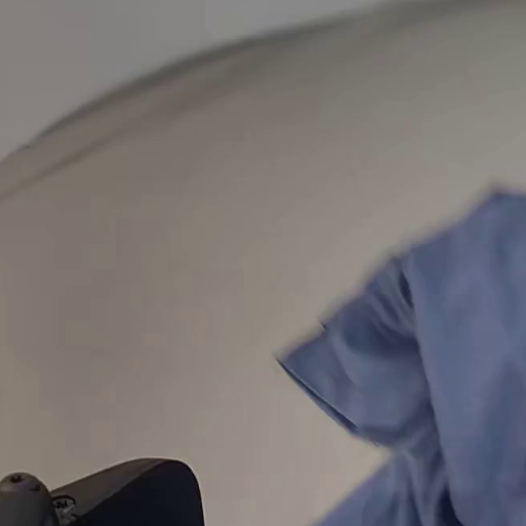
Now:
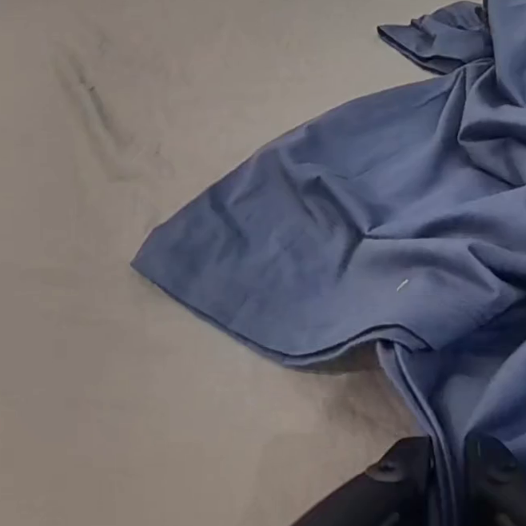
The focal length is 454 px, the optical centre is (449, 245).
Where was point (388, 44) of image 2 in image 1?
[297, 386]
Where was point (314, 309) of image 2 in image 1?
out of view
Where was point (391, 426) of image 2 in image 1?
out of view
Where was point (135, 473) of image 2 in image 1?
out of view
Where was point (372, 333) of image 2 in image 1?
out of view
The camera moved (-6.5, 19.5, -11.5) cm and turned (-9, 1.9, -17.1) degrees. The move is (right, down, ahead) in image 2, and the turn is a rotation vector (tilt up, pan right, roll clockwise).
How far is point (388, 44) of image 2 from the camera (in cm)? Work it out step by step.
Same point in image 1: (297, 386)
Lens distortion: too large to triangulate
Estimated depth ~ 38.8 cm
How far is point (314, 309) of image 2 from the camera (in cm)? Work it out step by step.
Same point in image 1: out of view, so can't triangulate
Estimated depth ~ 19.5 cm
